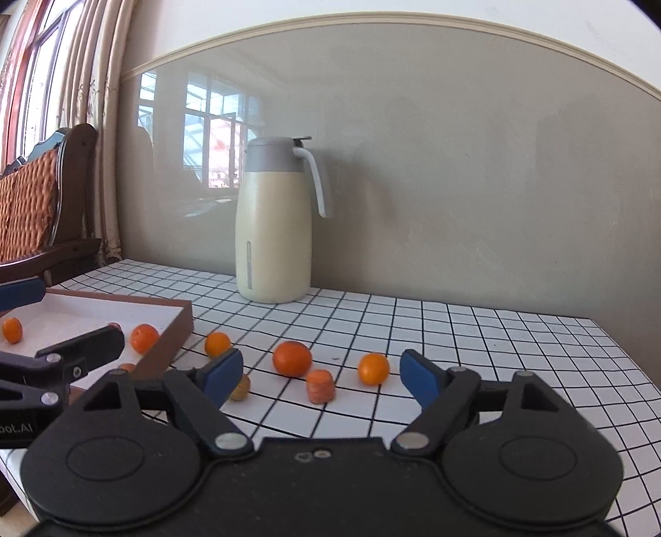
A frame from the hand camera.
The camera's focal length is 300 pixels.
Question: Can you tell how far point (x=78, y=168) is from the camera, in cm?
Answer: 61.5

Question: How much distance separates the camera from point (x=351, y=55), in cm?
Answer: 48.3

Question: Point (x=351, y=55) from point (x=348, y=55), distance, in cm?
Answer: 0.6

